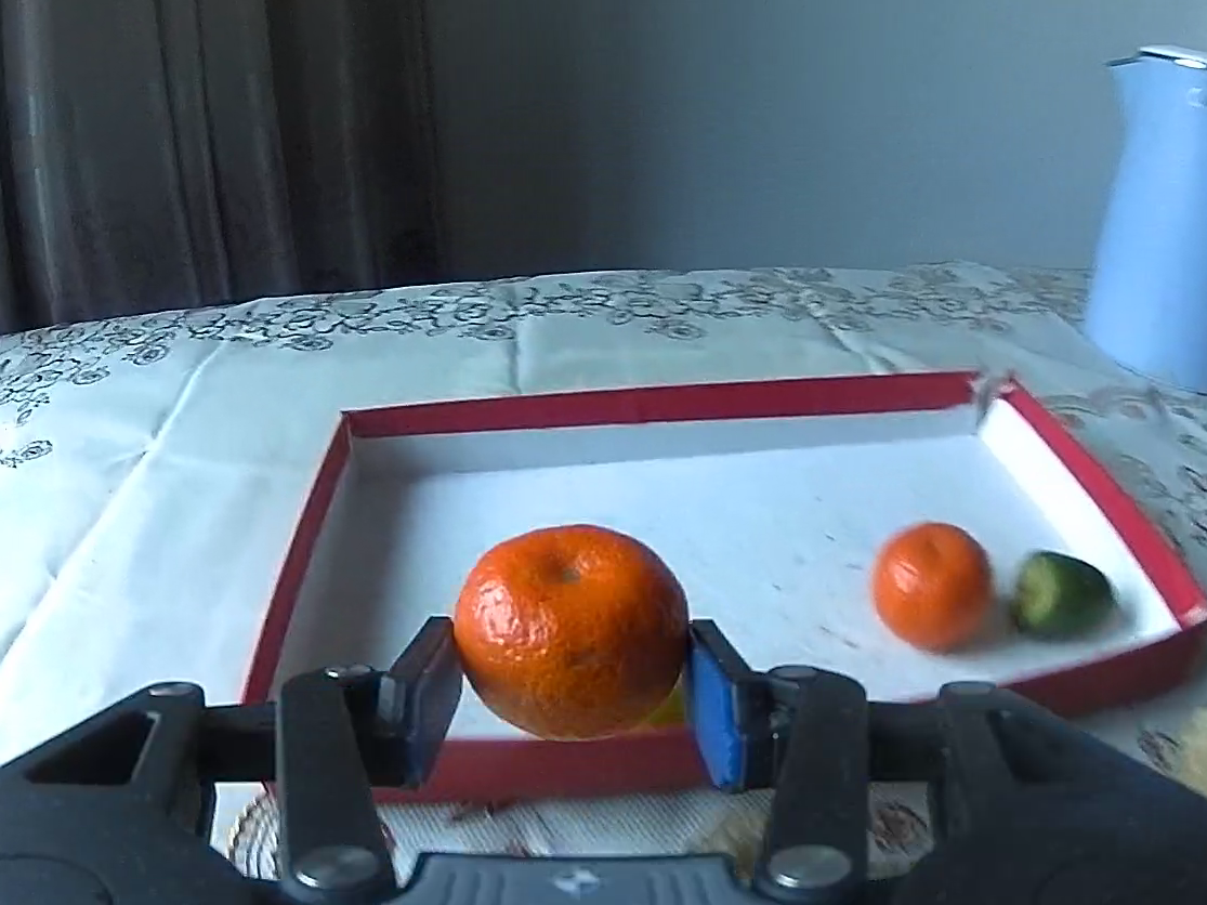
is a 0.03 m opening between the fingers wide enough for the orange at (571, 620)? True or false? Answer: False
Compared to the orange at (571, 620), does the green fruit at (1063, 595) lie to the left or the right in this wrist-camera image? Answer: Right
On the image's horizontal axis, does the red-rimmed tray at (769, 493) fall left or right of the orange at (571, 620)? Answer: Right
i need to know: does the red-rimmed tray at (769, 493) go farther from the camera or closer to the camera when it's moved to the orange at (571, 620)? Answer: Closer
To get the green fruit at (1063, 595) over to the orange at (571, 620), would it have to move closer to the camera or farther from the camera? Answer: Closer
